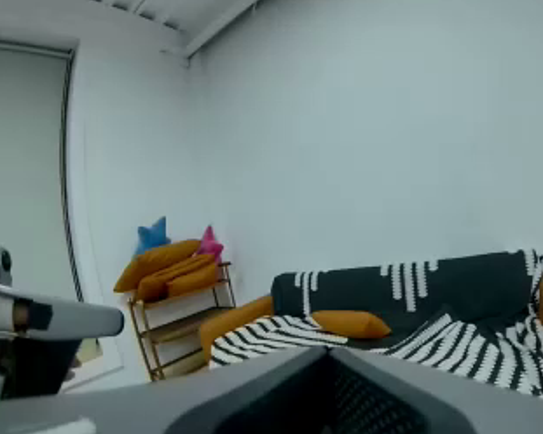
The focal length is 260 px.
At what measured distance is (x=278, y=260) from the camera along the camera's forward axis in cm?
185.0

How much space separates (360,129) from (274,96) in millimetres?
720

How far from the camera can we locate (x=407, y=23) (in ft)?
3.748

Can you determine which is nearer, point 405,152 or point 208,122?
point 405,152

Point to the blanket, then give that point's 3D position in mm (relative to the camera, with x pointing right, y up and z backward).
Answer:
(467, 340), at (679, -455, -729)

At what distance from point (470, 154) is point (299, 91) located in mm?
1126

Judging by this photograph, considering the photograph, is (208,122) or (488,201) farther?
(208,122)

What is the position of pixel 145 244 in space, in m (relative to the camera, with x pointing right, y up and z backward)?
(-0.832, -0.179, -1.736)

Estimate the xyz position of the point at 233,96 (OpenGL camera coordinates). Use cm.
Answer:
(-33.4, 96.9, -208.8)

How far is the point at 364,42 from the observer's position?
132.7 cm

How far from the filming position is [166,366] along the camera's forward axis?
1.749 metres

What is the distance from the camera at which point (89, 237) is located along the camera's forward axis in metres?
1.634

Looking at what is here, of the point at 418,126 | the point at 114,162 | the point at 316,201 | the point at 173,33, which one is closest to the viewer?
the point at 418,126

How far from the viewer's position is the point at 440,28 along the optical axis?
102.7 cm

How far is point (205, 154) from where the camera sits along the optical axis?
7.746 feet

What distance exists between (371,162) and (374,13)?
36.62 inches

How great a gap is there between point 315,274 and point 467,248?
2.920ft

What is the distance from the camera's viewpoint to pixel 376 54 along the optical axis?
4.220 ft
